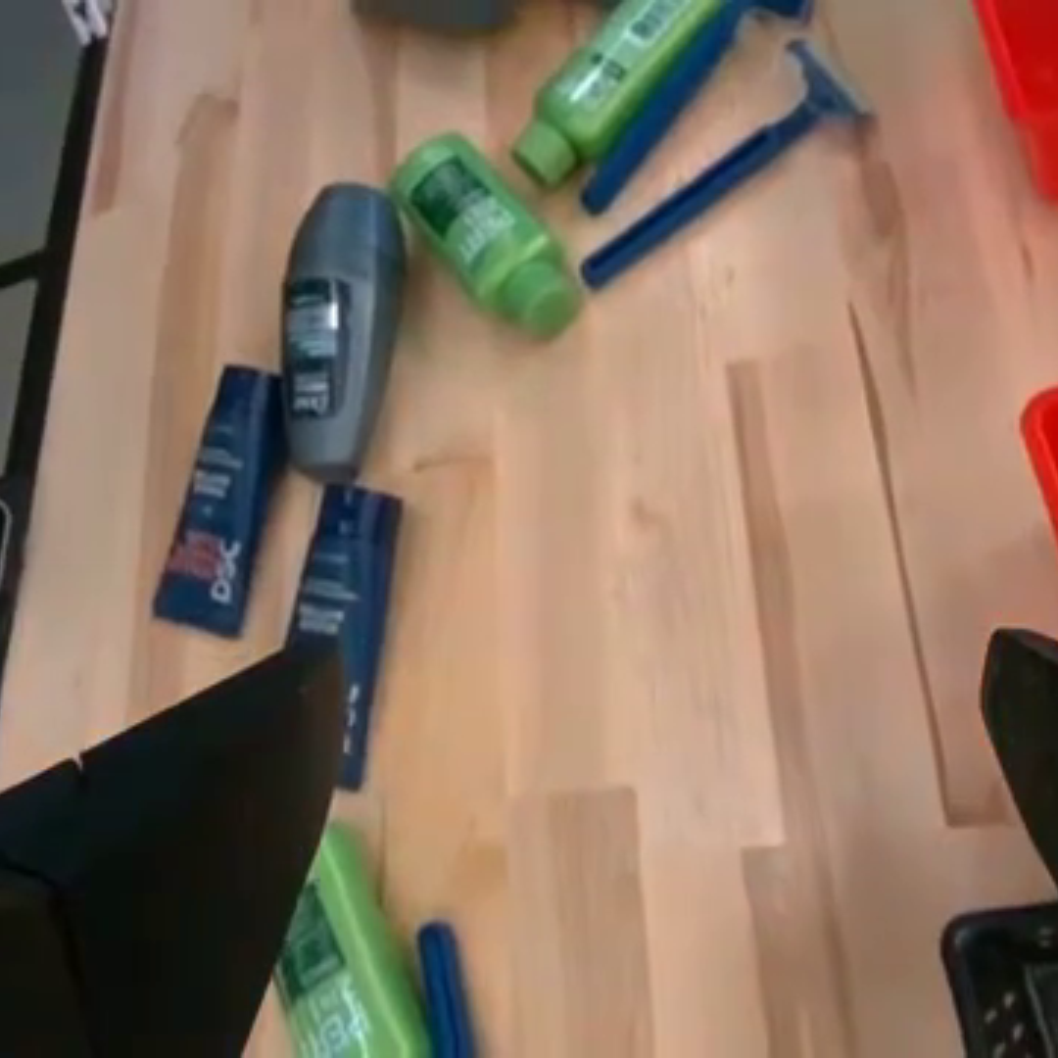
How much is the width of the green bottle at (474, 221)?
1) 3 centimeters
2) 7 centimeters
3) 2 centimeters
1)
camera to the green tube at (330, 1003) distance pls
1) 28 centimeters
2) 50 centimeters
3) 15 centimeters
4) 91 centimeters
1)
